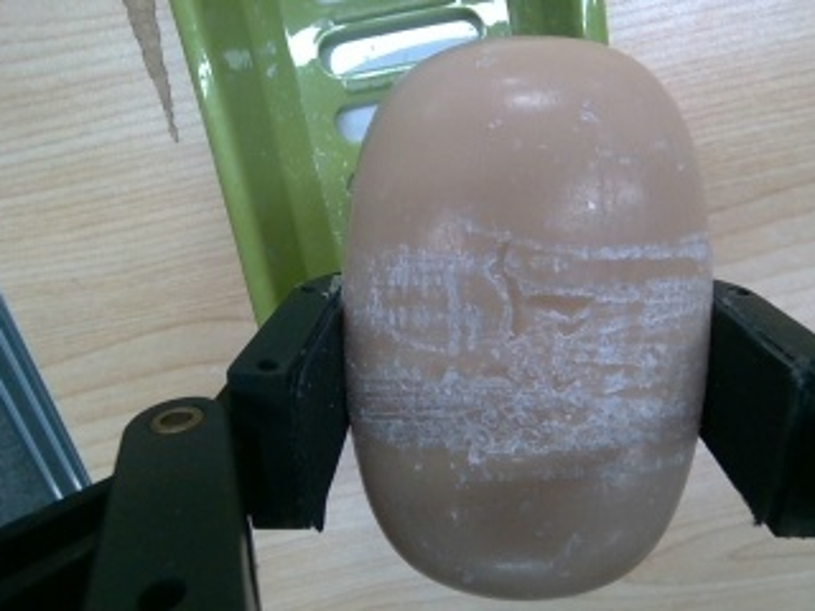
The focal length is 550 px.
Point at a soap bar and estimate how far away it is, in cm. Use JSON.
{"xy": [531, 260], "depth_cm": 6.6}
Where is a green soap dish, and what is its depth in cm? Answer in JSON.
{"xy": [296, 62], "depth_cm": 14.6}
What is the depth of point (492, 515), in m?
0.073
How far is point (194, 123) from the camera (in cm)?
15.9
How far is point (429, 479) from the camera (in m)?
0.073
